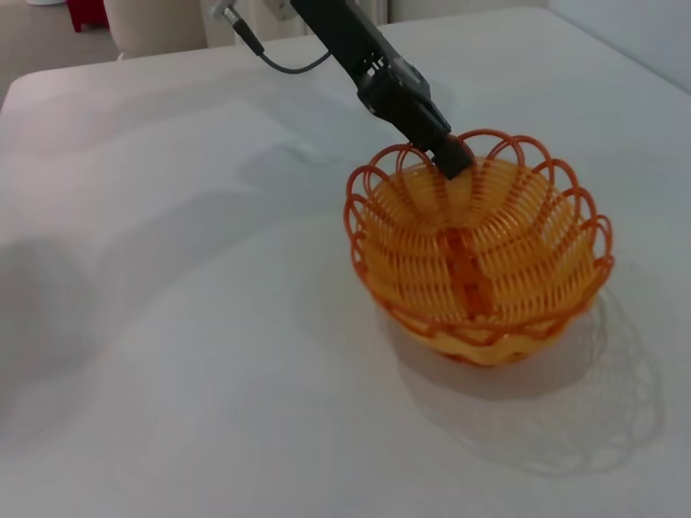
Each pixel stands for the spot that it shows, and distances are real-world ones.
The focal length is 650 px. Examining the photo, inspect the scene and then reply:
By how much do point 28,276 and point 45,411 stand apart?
0.11 m

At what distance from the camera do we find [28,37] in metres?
2.61

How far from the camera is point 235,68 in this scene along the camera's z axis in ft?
2.06

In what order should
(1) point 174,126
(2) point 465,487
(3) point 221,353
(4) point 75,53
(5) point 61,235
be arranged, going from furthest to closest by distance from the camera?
(4) point 75,53 → (1) point 174,126 → (5) point 61,235 → (3) point 221,353 → (2) point 465,487

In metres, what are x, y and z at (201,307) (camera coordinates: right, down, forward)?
(-0.083, 0.025, 0.358)

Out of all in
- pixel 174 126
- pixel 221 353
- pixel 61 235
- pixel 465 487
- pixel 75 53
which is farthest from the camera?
pixel 75 53

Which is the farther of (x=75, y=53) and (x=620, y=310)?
(x=75, y=53)

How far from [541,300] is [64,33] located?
2768 mm

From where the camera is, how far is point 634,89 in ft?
1.79

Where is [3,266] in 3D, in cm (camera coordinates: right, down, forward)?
(-20.9, 0.3, 39.6)

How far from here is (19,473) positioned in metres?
0.28

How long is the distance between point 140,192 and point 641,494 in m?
0.36

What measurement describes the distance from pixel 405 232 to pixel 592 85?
28.1 centimetres

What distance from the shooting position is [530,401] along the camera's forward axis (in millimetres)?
295

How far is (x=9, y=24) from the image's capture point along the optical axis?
276.6 cm

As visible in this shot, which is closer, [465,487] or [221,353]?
[465,487]

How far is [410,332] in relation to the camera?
308 millimetres

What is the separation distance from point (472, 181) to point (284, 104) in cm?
23.6

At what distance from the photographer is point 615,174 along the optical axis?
44.3 centimetres

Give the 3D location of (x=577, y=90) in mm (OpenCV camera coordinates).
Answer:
(187, -143, 551)

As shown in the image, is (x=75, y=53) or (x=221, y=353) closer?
(x=221, y=353)

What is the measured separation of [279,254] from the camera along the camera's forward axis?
1.289 ft

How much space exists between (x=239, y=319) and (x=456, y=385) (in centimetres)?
12.0
